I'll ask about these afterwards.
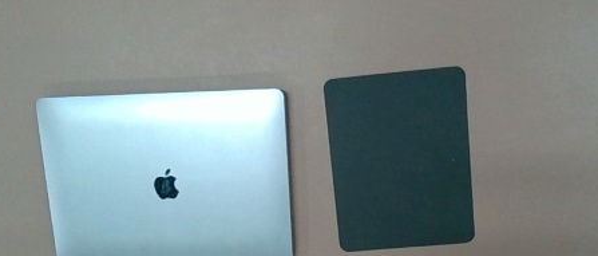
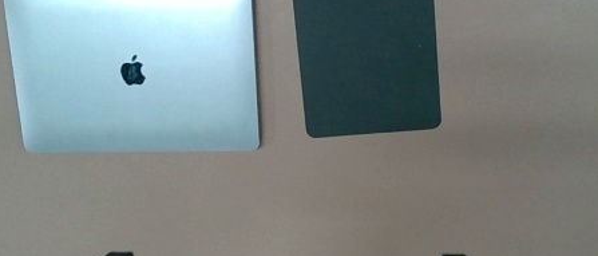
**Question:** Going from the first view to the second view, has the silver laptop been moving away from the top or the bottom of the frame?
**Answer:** The bottom

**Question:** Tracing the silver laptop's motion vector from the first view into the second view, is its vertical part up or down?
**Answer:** Up

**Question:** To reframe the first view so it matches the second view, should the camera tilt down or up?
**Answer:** Down

